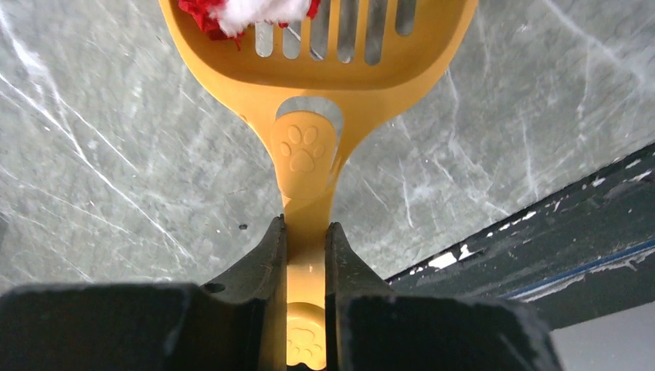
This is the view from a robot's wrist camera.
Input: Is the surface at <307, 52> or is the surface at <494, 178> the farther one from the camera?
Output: The surface at <494, 178>.
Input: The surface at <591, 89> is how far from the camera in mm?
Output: 149 millimetres.
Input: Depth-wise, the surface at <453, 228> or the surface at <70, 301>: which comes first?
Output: The surface at <70, 301>.
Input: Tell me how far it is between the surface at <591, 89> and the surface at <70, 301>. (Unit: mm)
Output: 195 millimetres.
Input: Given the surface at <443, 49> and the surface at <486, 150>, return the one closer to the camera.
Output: The surface at <443, 49>.
